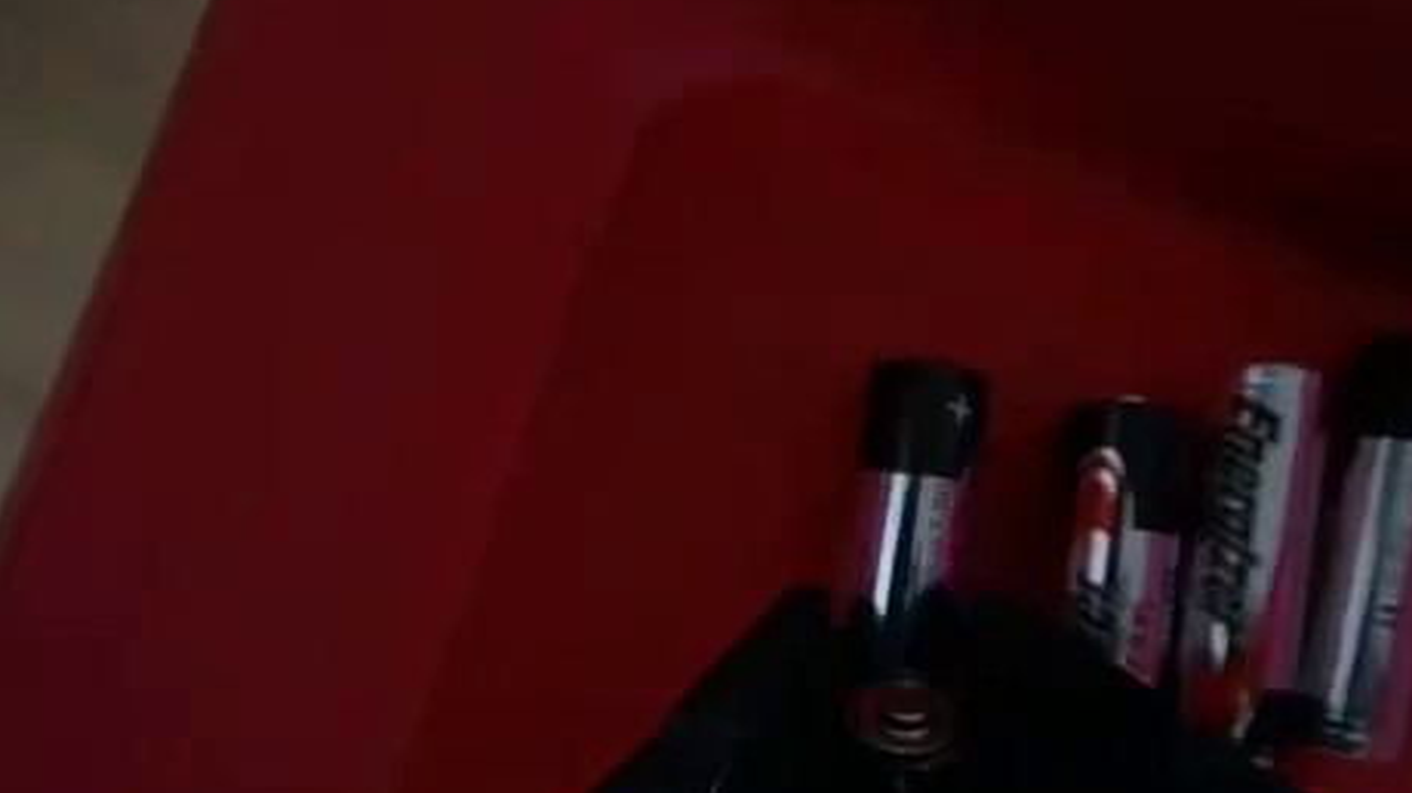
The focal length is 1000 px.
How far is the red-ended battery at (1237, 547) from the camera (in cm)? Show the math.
Physical span: about 1.2 cm
Edges: (1197, 542), (1307, 556)
Span in the image = sqrt((1307 - 1197)^2 + (556 - 542)^2) = 111 px
Distance = focal length * physical span / span in the image = 1000 * 1.2 / 111 = 10.8 cm
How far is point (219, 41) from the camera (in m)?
0.122
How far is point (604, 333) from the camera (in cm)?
12.2
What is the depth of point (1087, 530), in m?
0.111
